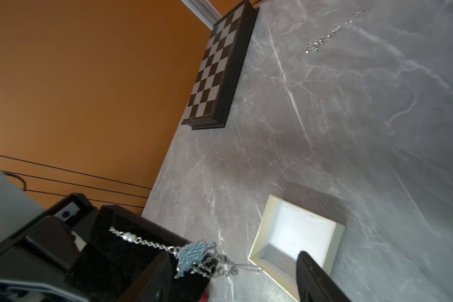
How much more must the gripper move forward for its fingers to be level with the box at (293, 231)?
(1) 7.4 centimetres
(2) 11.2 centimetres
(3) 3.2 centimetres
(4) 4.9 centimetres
2
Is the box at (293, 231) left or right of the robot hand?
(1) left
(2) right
2
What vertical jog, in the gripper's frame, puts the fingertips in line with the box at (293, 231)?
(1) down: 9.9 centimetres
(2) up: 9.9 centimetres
1
